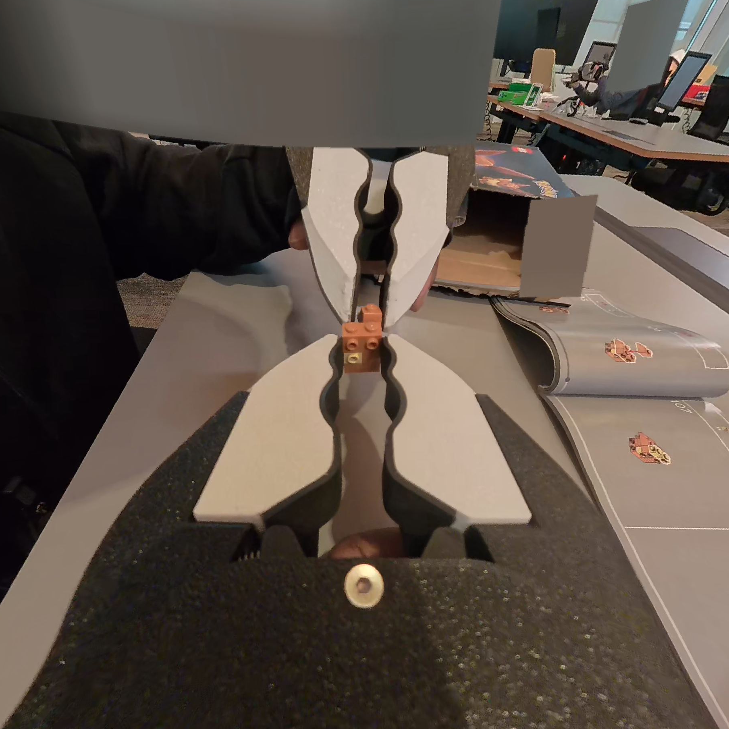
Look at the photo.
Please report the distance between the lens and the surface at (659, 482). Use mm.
roughly 197 mm

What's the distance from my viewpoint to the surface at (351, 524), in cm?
roughly 17.3 cm

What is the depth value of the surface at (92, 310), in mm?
roughly 235 mm

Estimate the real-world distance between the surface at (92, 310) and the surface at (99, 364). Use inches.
roughly 1.6 in

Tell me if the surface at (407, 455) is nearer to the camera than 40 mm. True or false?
false

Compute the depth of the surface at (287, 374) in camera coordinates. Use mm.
roughly 101 mm

